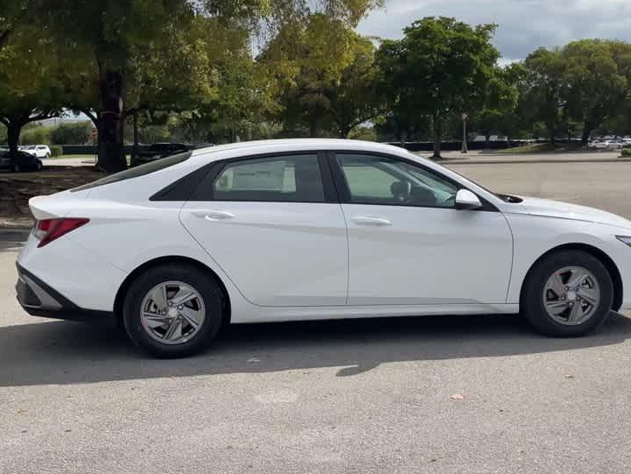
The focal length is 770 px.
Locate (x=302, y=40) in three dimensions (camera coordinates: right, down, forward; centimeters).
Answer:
(-33, -489, 1922)

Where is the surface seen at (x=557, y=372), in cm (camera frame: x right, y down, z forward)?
(163, 91, 514)

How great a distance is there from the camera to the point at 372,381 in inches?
198

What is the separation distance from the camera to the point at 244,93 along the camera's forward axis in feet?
116

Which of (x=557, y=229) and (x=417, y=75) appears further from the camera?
(x=417, y=75)

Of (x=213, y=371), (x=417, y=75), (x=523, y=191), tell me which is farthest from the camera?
(x=417, y=75)

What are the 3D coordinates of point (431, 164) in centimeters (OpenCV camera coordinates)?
(90, -56, 593)

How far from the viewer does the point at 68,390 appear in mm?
4967

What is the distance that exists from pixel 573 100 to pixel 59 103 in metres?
45.0

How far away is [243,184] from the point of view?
569 centimetres

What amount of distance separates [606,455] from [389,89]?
46.8m

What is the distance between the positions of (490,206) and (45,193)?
13188mm

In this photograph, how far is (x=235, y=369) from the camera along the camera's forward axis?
534 cm

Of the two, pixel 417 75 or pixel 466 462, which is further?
pixel 417 75

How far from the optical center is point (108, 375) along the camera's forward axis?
207 inches

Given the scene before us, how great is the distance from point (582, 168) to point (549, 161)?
9.80m

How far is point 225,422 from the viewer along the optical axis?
14.3 feet

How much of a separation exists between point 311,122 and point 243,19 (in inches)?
1479

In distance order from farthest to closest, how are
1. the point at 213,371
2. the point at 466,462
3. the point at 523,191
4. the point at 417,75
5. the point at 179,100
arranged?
the point at 417,75, the point at 179,100, the point at 523,191, the point at 213,371, the point at 466,462

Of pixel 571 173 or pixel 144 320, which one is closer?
pixel 144 320

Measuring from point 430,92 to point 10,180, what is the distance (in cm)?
3426

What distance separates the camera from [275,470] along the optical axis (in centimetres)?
374

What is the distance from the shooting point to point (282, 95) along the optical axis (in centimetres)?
5032
